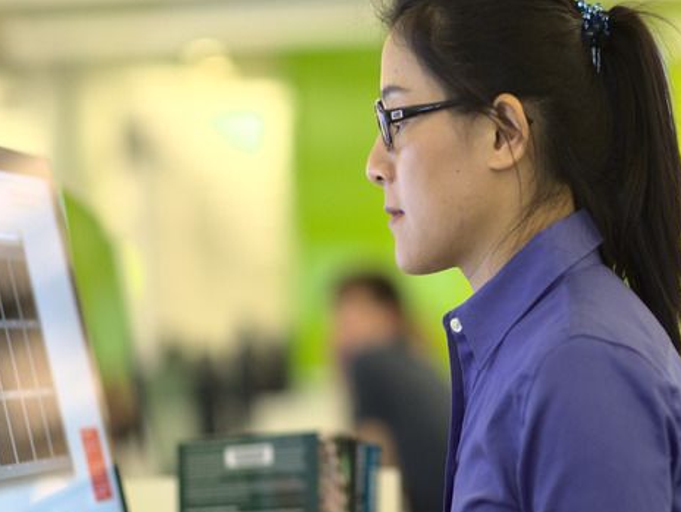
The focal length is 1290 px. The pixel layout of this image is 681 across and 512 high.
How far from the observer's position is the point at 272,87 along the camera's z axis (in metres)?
9.09

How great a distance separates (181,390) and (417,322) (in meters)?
1.56

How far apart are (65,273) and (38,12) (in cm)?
654

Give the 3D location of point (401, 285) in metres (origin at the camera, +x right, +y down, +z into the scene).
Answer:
(0.40, 0.19, 8.51)

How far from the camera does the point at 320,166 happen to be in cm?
922

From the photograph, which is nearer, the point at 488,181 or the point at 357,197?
the point at 488,181

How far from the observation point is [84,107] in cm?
835

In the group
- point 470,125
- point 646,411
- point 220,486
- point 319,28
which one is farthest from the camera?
point 319,28

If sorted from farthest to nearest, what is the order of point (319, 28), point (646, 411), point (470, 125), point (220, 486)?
1. point (319, 28)
2. point (220, 486)
3. point (470, 125)
4. point (646, 411)

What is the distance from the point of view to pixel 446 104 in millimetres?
1291

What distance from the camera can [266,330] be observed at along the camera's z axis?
27.4ft

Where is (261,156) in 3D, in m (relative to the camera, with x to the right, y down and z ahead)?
(-0.54, -0.69, 8.92)

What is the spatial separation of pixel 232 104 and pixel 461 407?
7.52 metres

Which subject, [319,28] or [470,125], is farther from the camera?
[319,28]

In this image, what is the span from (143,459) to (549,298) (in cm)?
179

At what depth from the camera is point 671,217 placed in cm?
136

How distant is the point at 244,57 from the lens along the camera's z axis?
8.79 m

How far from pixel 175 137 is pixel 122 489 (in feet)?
23.5

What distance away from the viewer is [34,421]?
130 centimetres

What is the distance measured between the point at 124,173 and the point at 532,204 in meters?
7.05

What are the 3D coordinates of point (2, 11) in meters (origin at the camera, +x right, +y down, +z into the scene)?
(-1.93, -1.40, 7.45)

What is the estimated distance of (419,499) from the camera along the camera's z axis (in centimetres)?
349

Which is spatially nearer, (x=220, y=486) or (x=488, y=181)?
(x=488, y=181)
